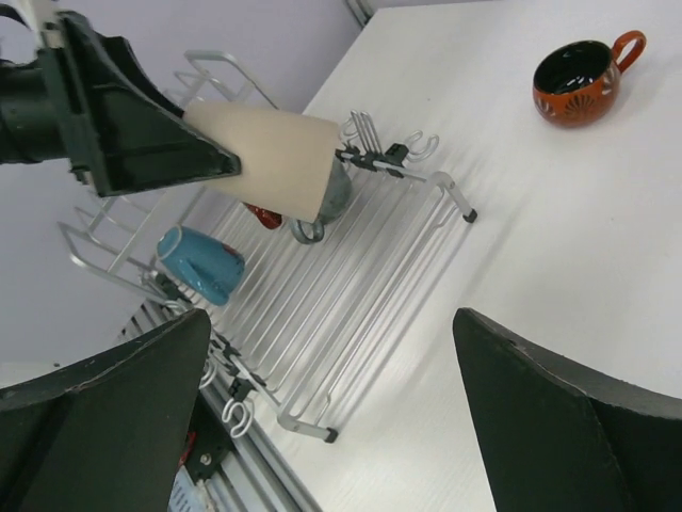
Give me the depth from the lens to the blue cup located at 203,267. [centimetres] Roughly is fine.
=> Estimated at 56 centimeters.
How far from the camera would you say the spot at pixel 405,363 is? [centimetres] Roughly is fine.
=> 45 centimeters or so.
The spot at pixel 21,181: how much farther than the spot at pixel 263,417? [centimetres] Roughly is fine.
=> 10 centimeters more distance.
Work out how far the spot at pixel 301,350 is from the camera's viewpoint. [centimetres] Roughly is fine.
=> Depth: 54 centimeters.
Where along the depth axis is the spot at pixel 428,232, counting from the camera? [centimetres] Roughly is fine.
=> Close to 51 centimeters.
